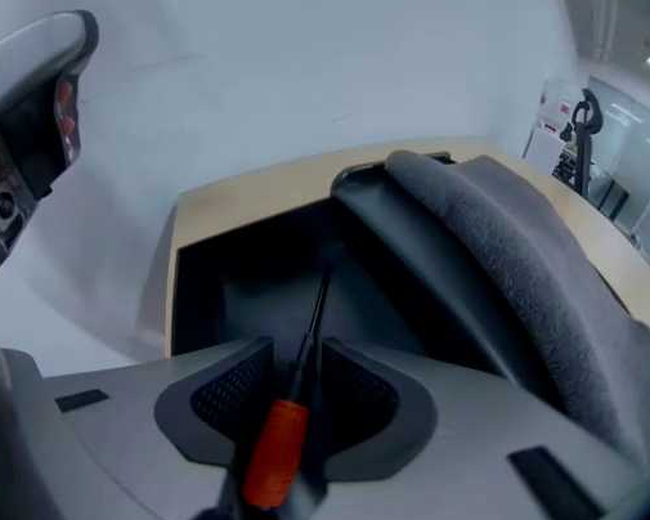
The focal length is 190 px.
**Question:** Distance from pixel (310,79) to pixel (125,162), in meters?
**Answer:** 0.354 meters

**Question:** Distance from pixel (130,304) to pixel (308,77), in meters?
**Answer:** 0.672 meters

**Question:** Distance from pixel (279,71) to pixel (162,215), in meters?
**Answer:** 0.343 meters

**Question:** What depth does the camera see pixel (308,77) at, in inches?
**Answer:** 9.9 inches

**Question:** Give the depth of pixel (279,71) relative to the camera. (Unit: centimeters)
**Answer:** 22.5 centimeters

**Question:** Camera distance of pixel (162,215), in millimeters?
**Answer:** 296 millimeters

